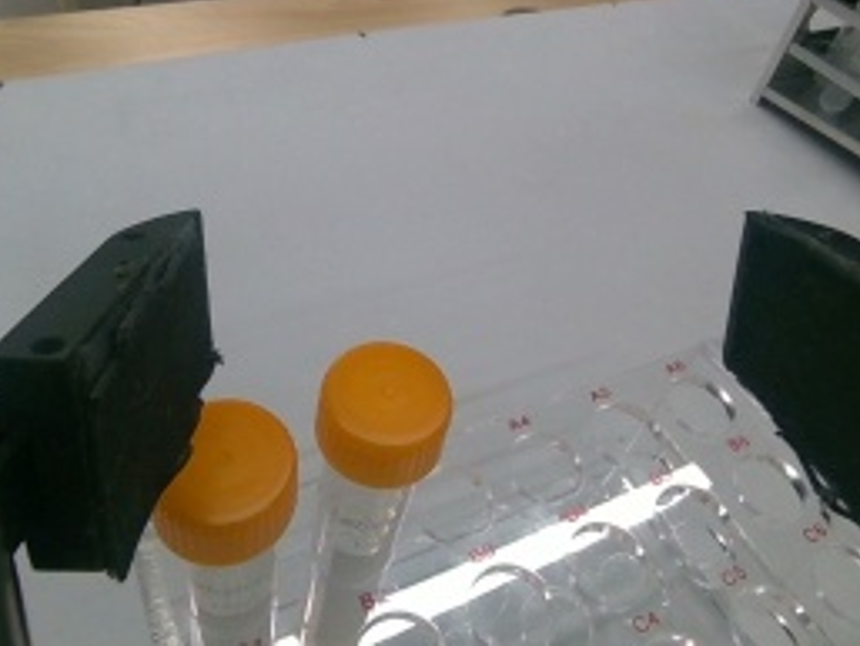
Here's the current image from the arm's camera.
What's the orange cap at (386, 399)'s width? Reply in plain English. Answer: 1.9 centimetres wide.
